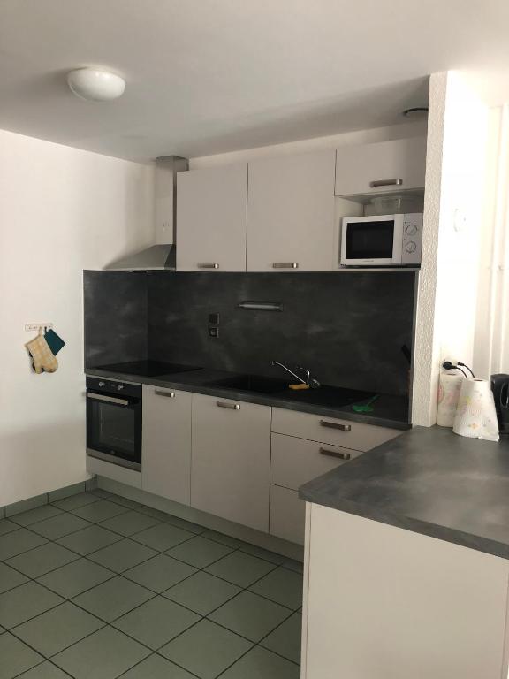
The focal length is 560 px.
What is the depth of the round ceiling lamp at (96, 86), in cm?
226.8
